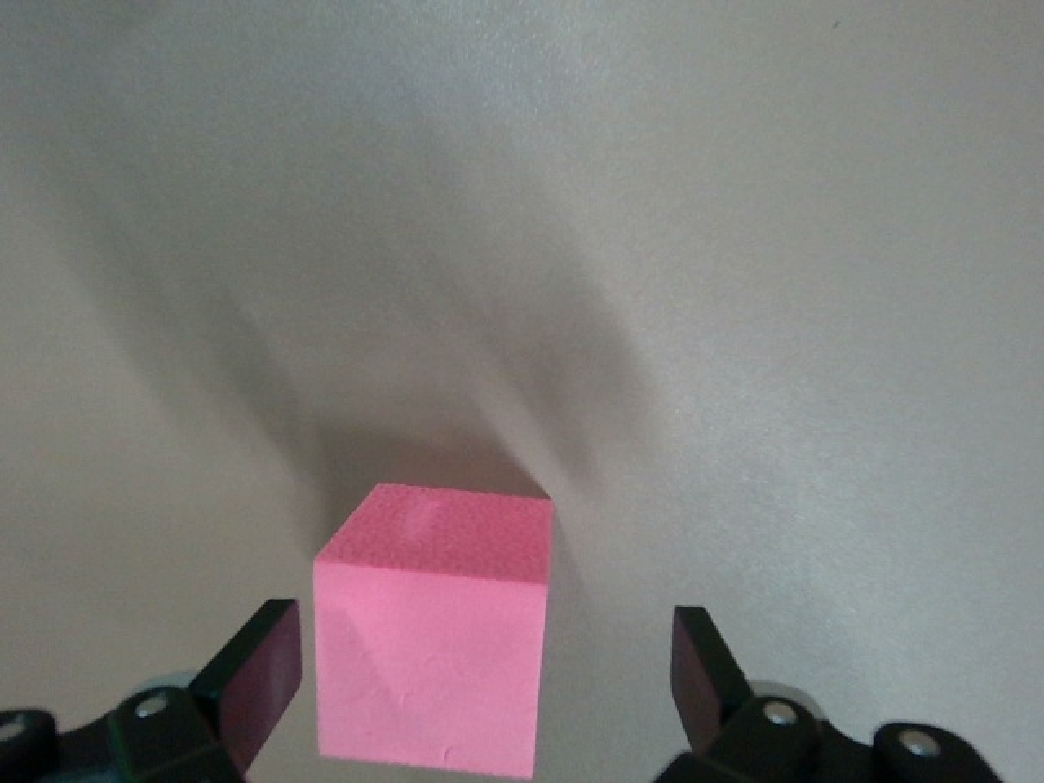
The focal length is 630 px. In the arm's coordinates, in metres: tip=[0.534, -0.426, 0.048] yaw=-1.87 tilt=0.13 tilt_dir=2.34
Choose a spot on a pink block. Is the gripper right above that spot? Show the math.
Pink block: at (433, 575)
Where the gripper would land: (487, 637)
Error right in the picture ≈ -0.013 m
Error up in the picture ≈ 0.020 m
Picture right, in the arm's axes = (cos(yaw), sin(yaw)) = (cos(-1.87), sin(-1.87)) = (-0.295, -0.956)
Picture up, in the arm's axes = (-sin(yaw), cos(yaw)) = (0.956, -0.295)
Move = error right * picture right + error up * picture up = -0.013 * (-0.295, -0.956) + 0.020 * (0.956, -0.295) = (0.023, 0.007) m
Target = tip + move = (0.534, -0.426) + (0.023, 0.007) = (0.557, -0.419) m
Length of the move = sqrt(0.023^2 + 0.007^2) = 0.024 m
Lined up (within 0.02 m)? 0.024 >= 0.02, so no
